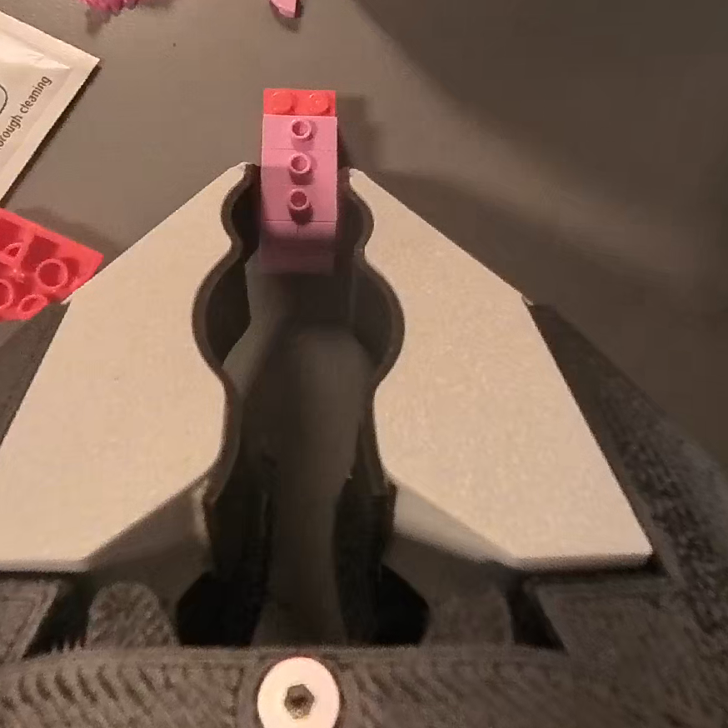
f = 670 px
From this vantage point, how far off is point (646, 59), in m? 0.166 m
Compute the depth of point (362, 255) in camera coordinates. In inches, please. 4.2 in
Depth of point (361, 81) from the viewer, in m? 0.154 m
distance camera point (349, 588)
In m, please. 0.142 m
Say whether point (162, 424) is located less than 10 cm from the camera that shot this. yes
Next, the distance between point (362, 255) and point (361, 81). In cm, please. 7.0 cm
